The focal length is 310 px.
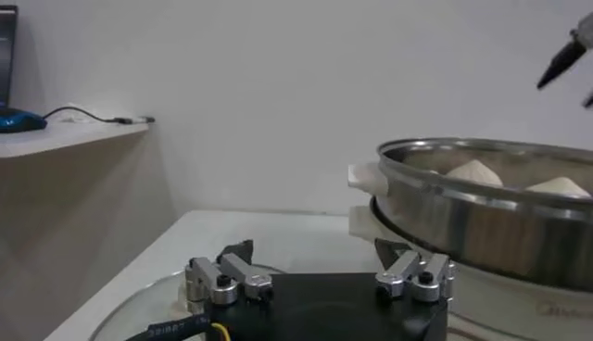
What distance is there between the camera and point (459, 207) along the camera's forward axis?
0.823ft

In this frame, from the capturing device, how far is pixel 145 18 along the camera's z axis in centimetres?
67.4

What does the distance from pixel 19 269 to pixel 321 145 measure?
963 millimetres

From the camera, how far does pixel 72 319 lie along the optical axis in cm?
39.1

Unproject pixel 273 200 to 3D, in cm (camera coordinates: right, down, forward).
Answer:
(-6.3, 6.7, 74.9)

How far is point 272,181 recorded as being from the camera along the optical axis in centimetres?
73.7

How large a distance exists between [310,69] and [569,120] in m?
0.555

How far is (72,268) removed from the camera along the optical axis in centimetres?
86.9

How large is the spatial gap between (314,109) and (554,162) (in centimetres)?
43.5

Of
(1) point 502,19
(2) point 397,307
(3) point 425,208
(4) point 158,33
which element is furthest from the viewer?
(4) point 158,33

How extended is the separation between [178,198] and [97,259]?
0.326 metres

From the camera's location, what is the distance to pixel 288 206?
0.748 metres

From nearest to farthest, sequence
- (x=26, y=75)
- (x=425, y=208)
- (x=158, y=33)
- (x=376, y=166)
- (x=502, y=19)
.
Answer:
(x=425, y=208) → (x=376, y=166) → (x=502, y=19) → (x=158, y=33) → (x=26, y=75)

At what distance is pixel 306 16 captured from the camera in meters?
0.634

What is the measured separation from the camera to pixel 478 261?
25.0 cm

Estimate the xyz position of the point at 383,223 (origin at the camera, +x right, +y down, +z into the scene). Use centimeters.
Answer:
(9.2, 5.5, 33.5)

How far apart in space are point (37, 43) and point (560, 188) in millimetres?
1041

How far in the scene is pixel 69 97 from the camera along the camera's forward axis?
2.443 ft

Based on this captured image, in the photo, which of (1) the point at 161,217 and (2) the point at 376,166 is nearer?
(2) the point at 376,166

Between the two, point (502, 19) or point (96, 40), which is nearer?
point (502, 19)

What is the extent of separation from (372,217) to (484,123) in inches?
17.84

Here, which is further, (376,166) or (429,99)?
(429,99)

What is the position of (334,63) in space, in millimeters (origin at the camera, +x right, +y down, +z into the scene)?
(76, -235, 652)
